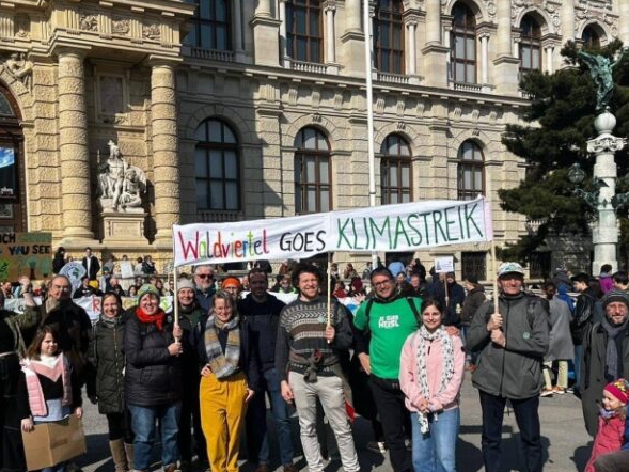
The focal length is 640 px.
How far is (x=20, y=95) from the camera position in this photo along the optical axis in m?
18.6

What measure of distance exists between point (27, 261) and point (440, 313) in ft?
35.6

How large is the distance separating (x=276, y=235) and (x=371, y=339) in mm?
1440

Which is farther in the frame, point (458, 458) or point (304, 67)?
point (304, 67)

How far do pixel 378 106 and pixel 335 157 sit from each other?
3.05m

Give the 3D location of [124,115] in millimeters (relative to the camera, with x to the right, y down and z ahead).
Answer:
(-5909, -3733, 19762)

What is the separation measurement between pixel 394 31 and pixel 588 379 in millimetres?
24454

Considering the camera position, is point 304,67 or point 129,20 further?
point 304,67

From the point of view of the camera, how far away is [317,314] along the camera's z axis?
18.8 ft

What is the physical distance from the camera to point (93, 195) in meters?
19.0

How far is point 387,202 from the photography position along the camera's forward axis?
27196mm

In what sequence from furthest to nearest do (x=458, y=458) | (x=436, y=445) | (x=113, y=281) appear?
1. (x=113, y=281)
2. (x=458, y=458)
3. (x=436, y=445)

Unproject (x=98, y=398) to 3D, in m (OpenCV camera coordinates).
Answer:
(-2.01, 1.52, 5.90)

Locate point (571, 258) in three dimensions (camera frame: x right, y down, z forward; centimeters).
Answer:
(1217, 109, 3047)

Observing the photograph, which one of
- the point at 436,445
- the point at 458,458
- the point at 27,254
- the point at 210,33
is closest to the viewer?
the point at 436,445

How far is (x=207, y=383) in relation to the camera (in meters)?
5.79

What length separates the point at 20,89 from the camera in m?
18.6

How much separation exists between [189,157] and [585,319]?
668 inches

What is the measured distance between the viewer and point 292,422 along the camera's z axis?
26.7 feet

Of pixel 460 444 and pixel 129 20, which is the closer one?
pixel 460 444

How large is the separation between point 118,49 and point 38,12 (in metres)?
2.56

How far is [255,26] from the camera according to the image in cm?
2410

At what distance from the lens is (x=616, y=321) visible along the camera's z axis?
5726 millimetres
